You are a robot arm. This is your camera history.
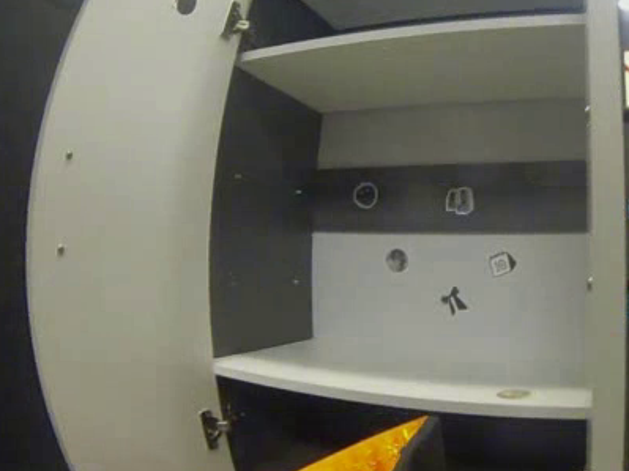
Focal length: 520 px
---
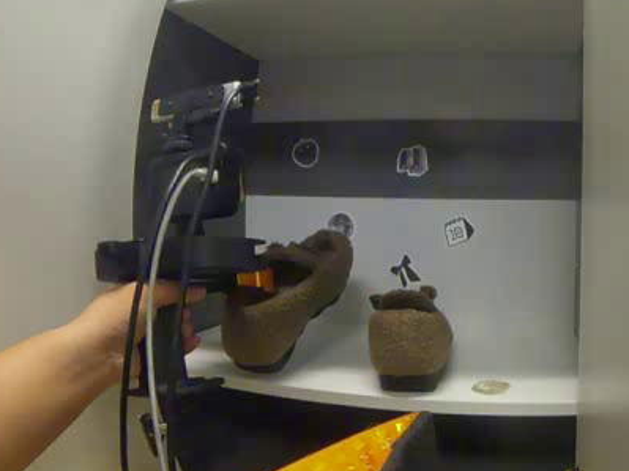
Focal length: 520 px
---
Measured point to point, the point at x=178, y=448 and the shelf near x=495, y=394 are 40.8 centimetres apart.
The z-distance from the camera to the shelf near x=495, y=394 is 42.0 centimetres.
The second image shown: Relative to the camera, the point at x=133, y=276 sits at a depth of 43.9 centimetres.
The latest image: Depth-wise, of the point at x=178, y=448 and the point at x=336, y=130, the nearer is the point at x=178, y=448.
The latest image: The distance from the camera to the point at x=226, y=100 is 42.5 centimetres.
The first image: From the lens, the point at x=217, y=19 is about 64.8 centimetres away.
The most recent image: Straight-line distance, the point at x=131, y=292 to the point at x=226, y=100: 19.8 centimetres.
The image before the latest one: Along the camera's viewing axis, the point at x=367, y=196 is 87.0 centimetres out.
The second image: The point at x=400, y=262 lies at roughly 72.9 centimetres from the camera.
